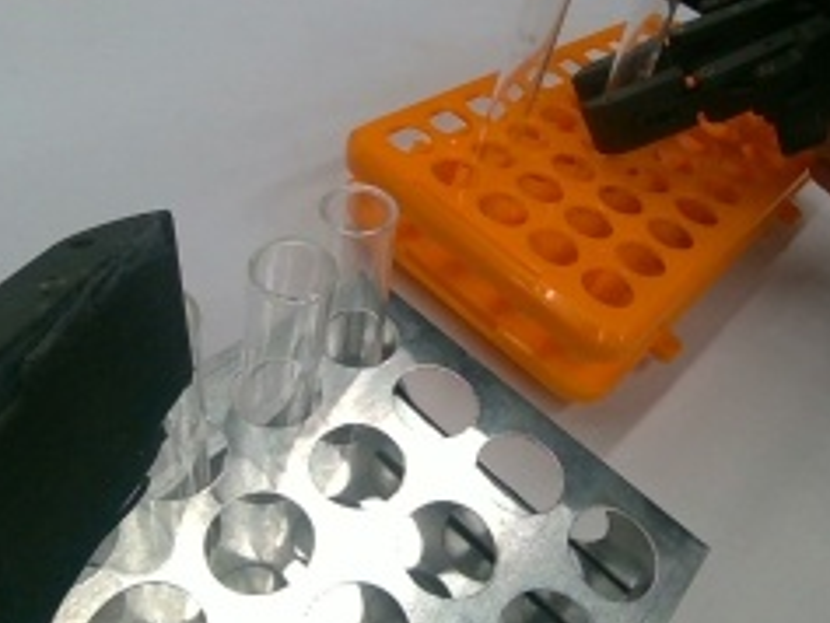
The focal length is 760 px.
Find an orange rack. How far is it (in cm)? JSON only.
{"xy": [565, 239], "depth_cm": 26.0}
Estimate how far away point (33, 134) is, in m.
0.30
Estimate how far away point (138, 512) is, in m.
0.13
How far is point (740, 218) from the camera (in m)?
0.30
